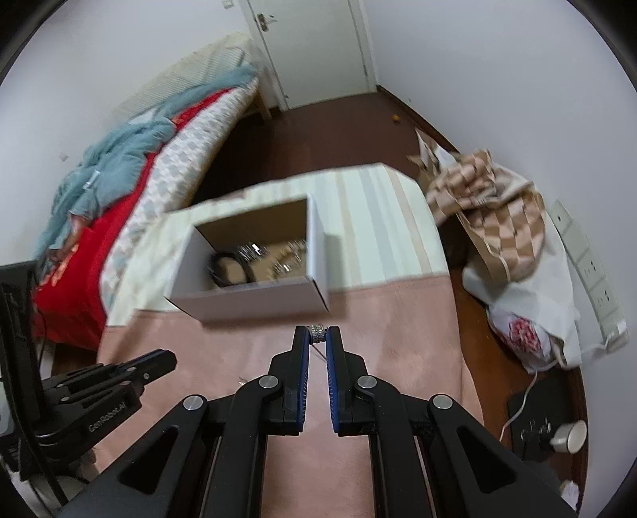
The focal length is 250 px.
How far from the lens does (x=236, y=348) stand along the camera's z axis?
275 millimetres

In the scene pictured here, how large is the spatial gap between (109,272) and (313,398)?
0.511 metres

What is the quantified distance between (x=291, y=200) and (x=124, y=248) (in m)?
0.452

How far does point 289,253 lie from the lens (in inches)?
13.11

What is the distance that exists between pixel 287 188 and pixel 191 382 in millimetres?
347

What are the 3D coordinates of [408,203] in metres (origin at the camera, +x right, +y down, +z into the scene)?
(0.132, -0.097, 0.327)

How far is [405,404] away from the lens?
6.5 centimetres

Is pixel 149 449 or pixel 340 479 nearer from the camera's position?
pixel 149 449

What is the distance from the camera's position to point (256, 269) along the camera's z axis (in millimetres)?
333

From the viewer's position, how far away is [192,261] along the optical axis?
1.005 feet

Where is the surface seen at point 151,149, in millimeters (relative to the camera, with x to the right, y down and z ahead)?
(-620, -452, 683)

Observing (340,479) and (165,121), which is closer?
(340,479)

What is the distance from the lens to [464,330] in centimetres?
61.4

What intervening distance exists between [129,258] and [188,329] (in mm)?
308

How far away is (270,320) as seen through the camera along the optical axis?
0.286m

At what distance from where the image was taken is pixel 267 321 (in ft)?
0.939

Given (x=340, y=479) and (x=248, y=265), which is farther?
(x=248, y=265)
